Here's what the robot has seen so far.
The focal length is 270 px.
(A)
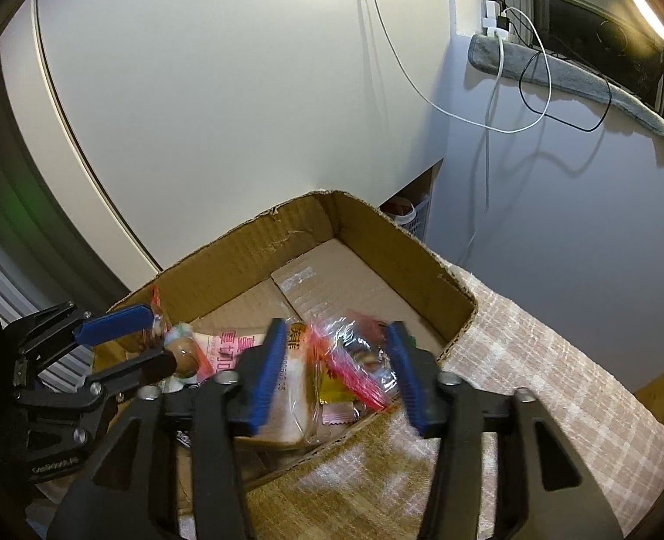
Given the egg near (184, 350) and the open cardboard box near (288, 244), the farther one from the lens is the open cardboard box.
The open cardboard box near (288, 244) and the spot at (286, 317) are 6.8 cm apart.
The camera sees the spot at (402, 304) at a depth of 21.6 cm.
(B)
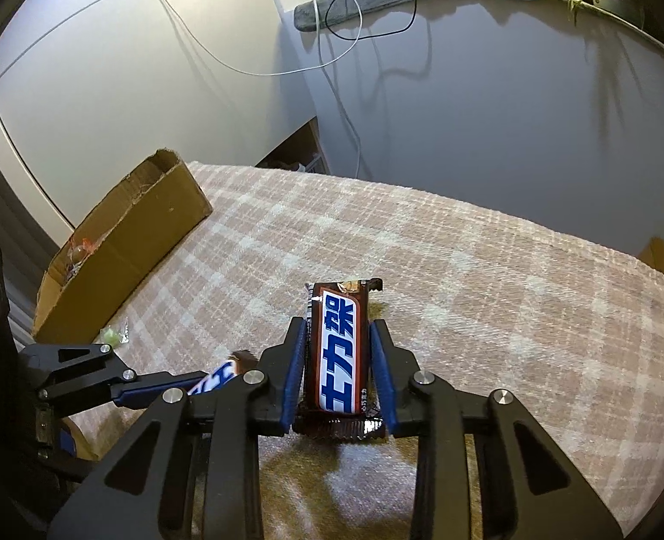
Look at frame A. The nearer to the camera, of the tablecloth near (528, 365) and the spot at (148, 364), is the spot at (148, 364).
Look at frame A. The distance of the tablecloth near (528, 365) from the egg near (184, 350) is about 25.5 cm.
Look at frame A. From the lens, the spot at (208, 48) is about 16.0 cm away.
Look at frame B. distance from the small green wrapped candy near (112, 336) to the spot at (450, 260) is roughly 27.4 cm
